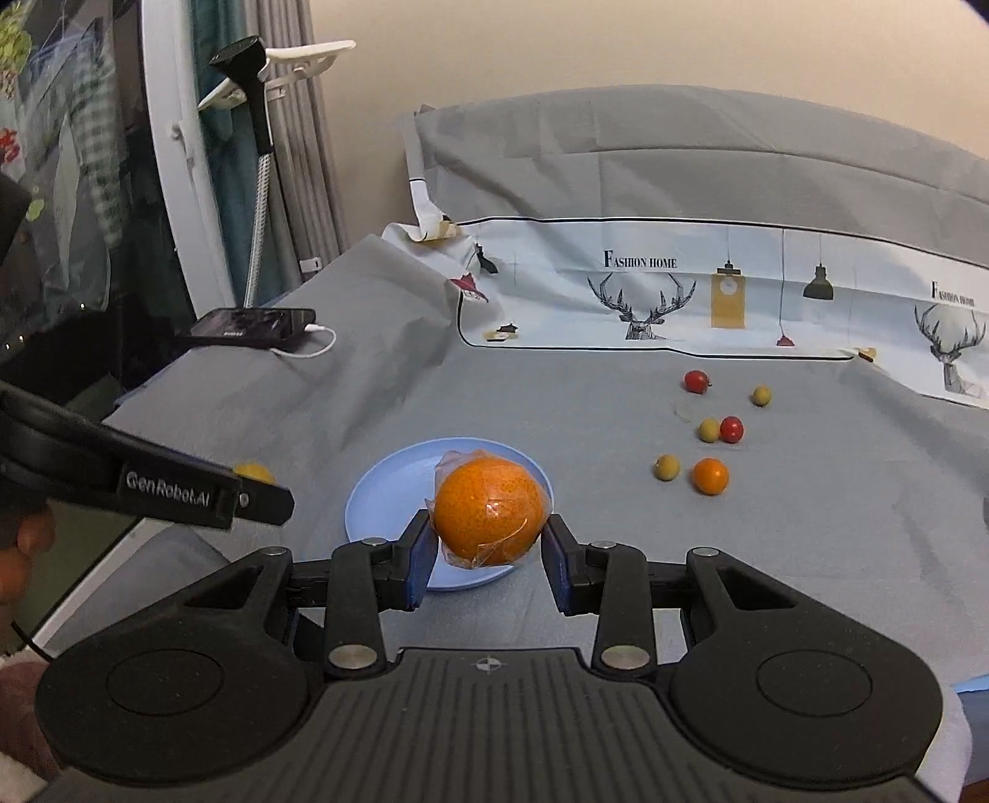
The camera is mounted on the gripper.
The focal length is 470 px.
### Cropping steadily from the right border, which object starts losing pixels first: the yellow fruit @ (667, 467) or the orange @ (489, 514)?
the yellow fruit

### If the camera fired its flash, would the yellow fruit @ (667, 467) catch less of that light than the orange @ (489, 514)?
yes

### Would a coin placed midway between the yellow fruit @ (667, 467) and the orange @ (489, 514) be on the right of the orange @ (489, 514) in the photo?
yes

